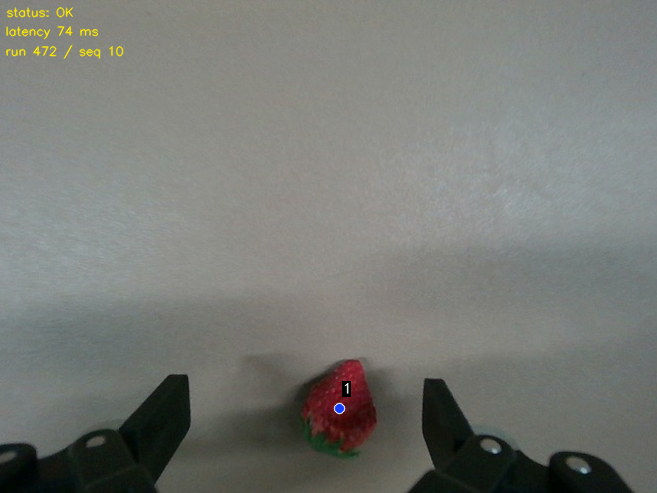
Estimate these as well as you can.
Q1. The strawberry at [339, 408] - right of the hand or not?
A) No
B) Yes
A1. B

